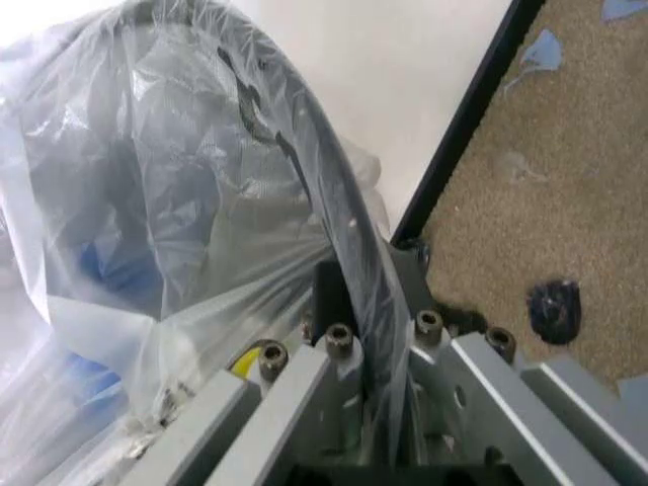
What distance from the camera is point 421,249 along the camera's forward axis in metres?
0.56

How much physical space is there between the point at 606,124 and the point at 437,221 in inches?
9.14

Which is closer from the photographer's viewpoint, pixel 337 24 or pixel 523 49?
pixel 337 24

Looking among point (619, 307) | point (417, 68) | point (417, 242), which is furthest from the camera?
point (417, 242)

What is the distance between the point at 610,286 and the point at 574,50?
0.767ft

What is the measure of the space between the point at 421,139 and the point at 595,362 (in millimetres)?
299

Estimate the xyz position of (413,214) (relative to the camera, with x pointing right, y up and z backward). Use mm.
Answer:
(154, 43, -551)

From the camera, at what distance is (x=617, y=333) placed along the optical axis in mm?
354

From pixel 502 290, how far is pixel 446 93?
22.6cm

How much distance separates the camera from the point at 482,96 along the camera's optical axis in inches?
19.49

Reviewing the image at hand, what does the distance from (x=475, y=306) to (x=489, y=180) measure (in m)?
0.14

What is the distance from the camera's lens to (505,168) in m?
0.47

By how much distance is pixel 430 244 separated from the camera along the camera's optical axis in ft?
1.82

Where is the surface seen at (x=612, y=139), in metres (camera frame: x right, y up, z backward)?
(0.341, 0.096, -0.381)

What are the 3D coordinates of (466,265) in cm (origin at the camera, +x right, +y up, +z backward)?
(22.2, -2.0, -50.2)

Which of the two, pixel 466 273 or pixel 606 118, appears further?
pixel 466 273

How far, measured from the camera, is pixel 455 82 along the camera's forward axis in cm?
47.5

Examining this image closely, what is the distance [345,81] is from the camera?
0.40 metres

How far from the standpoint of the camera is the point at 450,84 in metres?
0.47

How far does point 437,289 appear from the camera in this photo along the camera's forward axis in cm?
53.5

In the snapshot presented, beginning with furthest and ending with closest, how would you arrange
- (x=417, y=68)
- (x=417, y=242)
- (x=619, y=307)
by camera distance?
(x=417, y=242)
(x=417, y=68)
(x=619, y=307)

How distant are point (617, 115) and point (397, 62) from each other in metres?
0.26

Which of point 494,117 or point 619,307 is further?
point 494,117
